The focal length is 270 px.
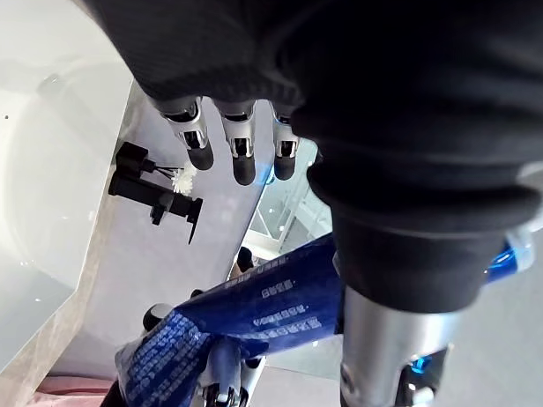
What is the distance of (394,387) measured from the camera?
0.255 feet

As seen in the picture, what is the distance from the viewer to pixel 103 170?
17.69 inches

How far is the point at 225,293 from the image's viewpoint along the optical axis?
11.6 centimetres

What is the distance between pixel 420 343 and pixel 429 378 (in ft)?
0.085

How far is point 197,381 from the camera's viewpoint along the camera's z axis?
4.76 inches

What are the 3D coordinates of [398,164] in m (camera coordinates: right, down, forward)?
(0.024, -0.007, 0.049)

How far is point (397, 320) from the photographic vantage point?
6.4cm

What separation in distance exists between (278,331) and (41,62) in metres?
0.456

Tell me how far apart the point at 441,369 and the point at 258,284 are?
6.7cm

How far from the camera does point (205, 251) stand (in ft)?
2.103

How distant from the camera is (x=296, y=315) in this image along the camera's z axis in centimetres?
10.1

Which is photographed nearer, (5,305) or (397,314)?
(397,314)

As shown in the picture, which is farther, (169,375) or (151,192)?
(151,192)

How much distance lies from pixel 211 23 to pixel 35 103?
477mm

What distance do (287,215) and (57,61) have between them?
482mm

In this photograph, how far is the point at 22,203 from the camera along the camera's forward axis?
0.419 m

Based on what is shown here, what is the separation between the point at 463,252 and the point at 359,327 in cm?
3.5

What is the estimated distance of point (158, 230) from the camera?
0.606m

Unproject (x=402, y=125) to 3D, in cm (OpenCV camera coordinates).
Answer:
(2.2, -1.3, 4.5)

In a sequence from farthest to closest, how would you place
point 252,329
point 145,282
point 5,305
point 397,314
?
point 145,282, point 5,305, point 252,329, point 397,314

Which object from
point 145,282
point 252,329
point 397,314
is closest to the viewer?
point 397,314

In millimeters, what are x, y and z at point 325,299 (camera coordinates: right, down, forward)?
(20, 35, 95)
